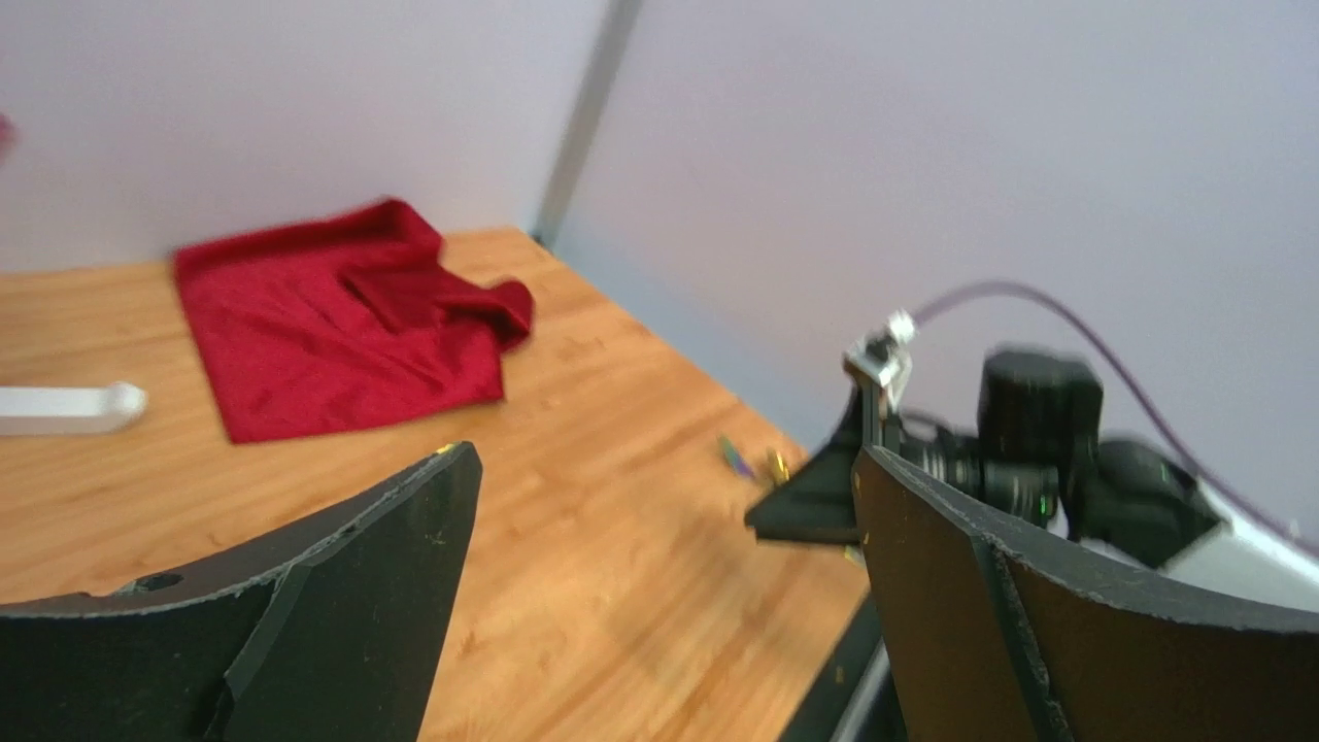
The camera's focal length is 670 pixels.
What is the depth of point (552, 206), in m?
1.044
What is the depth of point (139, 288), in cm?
59.7
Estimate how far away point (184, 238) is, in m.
0.645
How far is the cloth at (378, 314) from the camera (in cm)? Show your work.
Physical span ≈ 32.7 cm
Edges: (200, 354), (518, 283)
Apparent span = √((518 - 200)² + (354 - 283)²) = 326 px
Distance from the camera = focal length × physical span / apparent span = 670 × 32.7 / 326 = 67.2 cm
